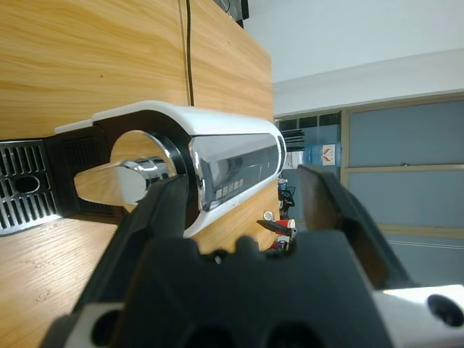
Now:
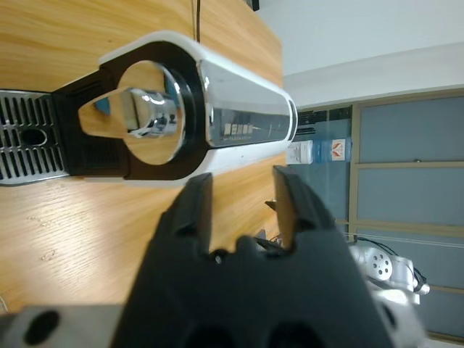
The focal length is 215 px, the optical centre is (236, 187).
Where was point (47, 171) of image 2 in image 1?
[41, 216]
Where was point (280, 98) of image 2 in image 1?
[269, 138]
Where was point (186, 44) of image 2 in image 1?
[177, 115]
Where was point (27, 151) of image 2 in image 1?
[20, 199]
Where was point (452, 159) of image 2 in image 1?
[439, 163]
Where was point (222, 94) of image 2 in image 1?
[212, 160]
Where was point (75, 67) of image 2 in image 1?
[65, 106]
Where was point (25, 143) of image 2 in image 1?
[18, 191]
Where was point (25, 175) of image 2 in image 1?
[19, 223]
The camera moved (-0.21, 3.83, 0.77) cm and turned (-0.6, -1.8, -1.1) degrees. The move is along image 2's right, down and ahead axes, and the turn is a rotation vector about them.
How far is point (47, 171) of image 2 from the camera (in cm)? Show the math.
In image 1: (41, 216)
Lens distortion: small
Corrected for the turn = (41, 216) rotated by (0.6, 1.8, 1.1) degrees = (53, 209)
Shift in y = 209 - 171 = 38 px
Pixels from centre = 209 - 187 = 22 px
Depth = (focal length * move down - pixels from centre * move ahead) / shift = (215 * 3.83 - 22 * 0.77) / 38 = (823.45 - 16.94) / 38 = 806.51 / 38 = 21.2 cm
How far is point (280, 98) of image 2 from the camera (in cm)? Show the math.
In image 1: (269, 138)
Lens distortion: small
Corrected for the turn = (269, 138) rotated by (0.6, 1.8, 1.1) degrees = (277, 136)
Shift in y = 136 - 98 = 38 px
Pixels from centre = 136 - 187 = -51 px
Depth = (focal length * move down - pixels from centre * move ahead) / shift = (215 * 3.83 - (-51) * 0.77) / 38 = (823.45 - (-39.27)) / 38 = 862.72 / 38 = 22.7 cm
